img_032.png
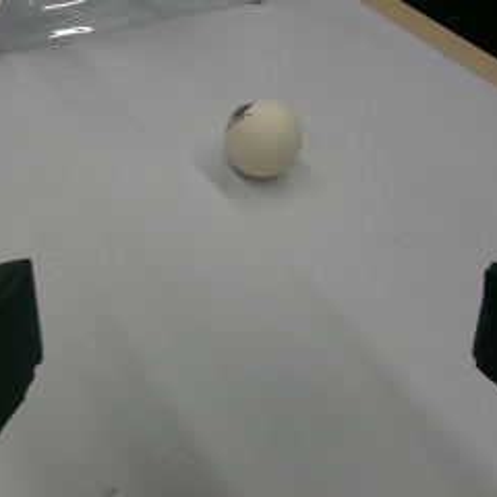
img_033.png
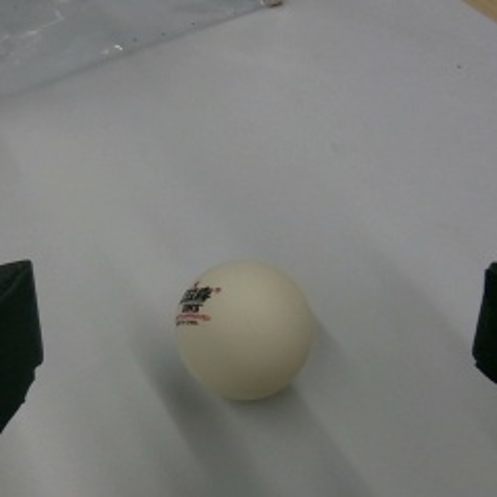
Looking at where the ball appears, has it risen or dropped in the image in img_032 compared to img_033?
Risen.
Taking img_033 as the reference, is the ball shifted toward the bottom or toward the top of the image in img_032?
Toward the top.
